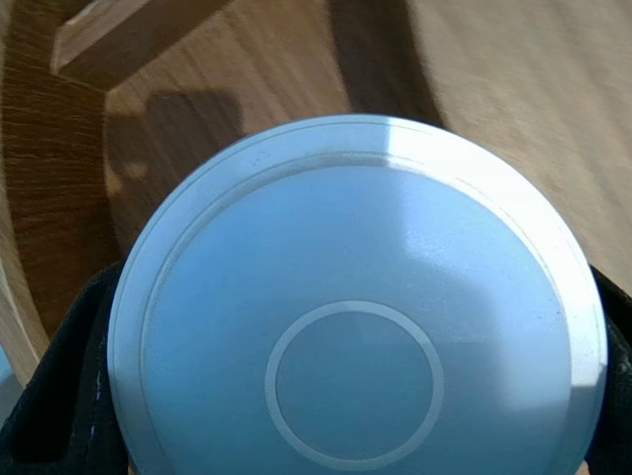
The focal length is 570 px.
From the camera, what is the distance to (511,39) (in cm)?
18.9

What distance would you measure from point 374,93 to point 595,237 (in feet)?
0.413

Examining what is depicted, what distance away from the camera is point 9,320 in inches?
7.61

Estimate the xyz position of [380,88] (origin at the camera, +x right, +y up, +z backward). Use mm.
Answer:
(30, 72, -285)

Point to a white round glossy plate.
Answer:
[357, 350]

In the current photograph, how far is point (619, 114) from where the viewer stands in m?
0.195

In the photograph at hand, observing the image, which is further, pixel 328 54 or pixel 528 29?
pixel 328 54

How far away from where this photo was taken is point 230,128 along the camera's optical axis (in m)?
0.285

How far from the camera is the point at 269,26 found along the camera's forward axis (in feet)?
0.936

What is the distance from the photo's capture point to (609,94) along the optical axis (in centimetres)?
19.4

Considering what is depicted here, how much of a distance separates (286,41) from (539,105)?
0.137 m

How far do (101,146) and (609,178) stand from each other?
22.3 centimetres

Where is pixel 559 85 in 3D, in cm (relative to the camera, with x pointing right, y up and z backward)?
(7.6, 4.8, -19.2)

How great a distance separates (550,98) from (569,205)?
0.116 feet

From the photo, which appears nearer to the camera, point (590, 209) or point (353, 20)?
point (590, 209)

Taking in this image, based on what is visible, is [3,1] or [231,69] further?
[231,69]

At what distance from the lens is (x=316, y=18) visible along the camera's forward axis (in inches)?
11.23

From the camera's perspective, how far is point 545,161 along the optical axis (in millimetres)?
199
